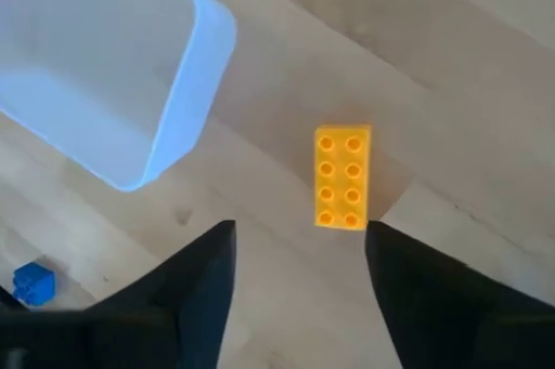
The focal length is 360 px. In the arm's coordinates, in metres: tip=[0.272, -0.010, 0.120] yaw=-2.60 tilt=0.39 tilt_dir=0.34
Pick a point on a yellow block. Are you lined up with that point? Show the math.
Yellow block: pixel (341, 141)
Spot straight below the gripper: (363, 154)
Offset right in the picture ≈ -0.013 m
Offset up in the picture ≈ 0.007 m
Picture right, in the arm's axes = (cos(yaw), sin(yaw)) = (cos(-2.60), sin(-2.60)) = (-0.857, -0.516)
Picture up, in the arm's axes = (-sin(yaw), cos(yaw)) = (0.516, -0.857)
Move = offset right · picture right + offset up · picture up = -0.013 · (-0.857, -0.516) + 0.007 · (0.516, -0.857) = (0.015, 0.001) m
Goal = tip + move = (0.272, -0.010) + (0.015, 0.001) = (0.287, -0.009) m
Distance to move = √(0.015² + 0.001²) = 0.015 m
Lined up (within 0.02 m)? 0.015 < 0.02, so yes
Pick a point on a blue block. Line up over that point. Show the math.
Blue block: pixel (33, 277)
Spot straight below the gripper: (363, 154)
Offset right in the picture ≈ -0.318 m
Offset up in the picture ≈ -0.153 m
Picture right, in the arm's axes = (cos(yaw), sin(yaw)) = (cos(-2.60), sin(-2.60)) = (-0.857, -0.516)
Picture up, in the arm's axes = (-sin(yaw), cos(yaw)) = (0.516, -0.857)
Move = offset right · picture right + offset up · picture up = -0.318 · (-0.857, -0.516) + (-0.153) · (0.516, -0.857) = (0.194, 0.295) m
Goal = tip + move = (0.272, -0.010) + (0.194, 0.295) = (0.466, 0.285) m
Distance to move = √(0.194² + 0.295²) = 0.353 m
Lined up before moving (within 0.02 m)? 0.353 ≥ 0.02, so no
